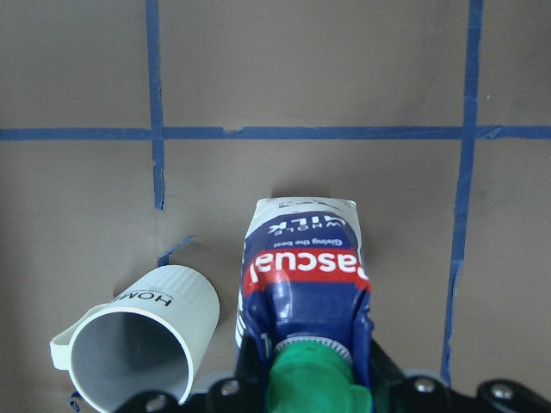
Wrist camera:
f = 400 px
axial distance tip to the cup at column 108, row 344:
14 centimetres
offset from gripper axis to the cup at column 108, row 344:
14 centimetres left / 6 centimetres down
